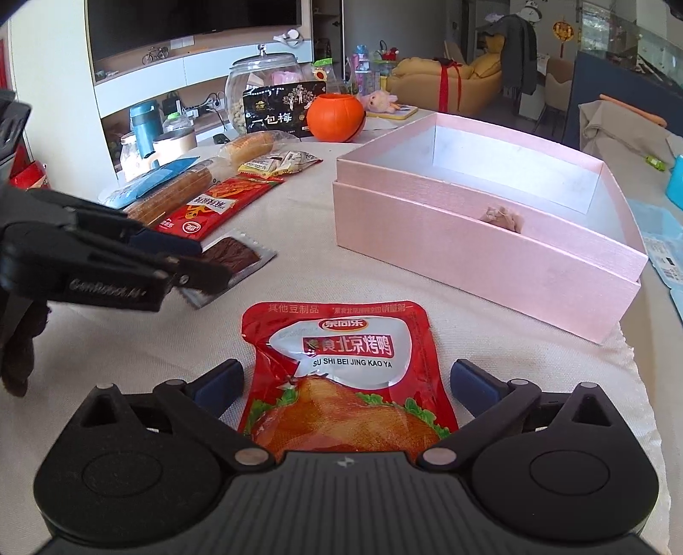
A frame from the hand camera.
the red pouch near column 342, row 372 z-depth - 130 millimetres.
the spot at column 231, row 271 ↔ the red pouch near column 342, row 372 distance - 113 millimetres.
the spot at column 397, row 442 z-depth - 108 millimetres.
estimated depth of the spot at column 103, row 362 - 150 millimetres.
